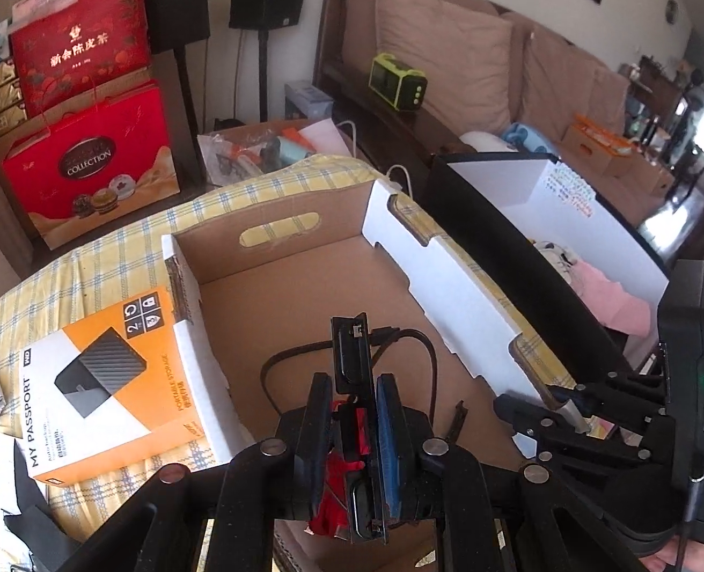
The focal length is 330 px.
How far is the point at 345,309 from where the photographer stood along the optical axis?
0.849 feet

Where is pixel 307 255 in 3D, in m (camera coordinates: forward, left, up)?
(0.290, 0.039, 0.027)

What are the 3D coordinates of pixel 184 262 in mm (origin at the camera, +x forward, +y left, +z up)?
(223, 123, 19)

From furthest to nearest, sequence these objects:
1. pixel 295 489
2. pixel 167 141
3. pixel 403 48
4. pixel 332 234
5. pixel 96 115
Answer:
pixel 403 48 > pixel 167 141 > pixel 96 115 > pixel 332 234 > pixel 295 489

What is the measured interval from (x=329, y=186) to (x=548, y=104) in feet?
4.142

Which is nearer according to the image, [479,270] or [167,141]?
[479,270]

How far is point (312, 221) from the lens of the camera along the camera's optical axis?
0.277 meters

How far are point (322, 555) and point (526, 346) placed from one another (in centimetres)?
23.0

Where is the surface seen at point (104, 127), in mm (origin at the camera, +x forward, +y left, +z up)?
(408, 428, 280)

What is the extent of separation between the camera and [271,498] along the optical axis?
0.062 metres

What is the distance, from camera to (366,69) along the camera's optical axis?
82.6cm

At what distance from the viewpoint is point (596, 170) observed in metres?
1.053

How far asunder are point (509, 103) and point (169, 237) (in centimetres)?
128.8

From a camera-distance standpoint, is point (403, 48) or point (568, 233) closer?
point (568, 233)

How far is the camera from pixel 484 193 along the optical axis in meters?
0.478

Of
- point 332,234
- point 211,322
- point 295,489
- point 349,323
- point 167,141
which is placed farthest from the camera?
point 167,141

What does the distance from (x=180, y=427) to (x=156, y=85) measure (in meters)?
0.575

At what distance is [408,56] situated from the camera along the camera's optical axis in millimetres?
731

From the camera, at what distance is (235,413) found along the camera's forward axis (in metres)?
0.192

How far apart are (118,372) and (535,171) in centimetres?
62.8

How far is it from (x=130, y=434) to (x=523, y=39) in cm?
152.3

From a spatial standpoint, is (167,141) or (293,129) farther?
(293,129)

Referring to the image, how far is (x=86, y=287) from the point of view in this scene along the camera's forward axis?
23.9 cm
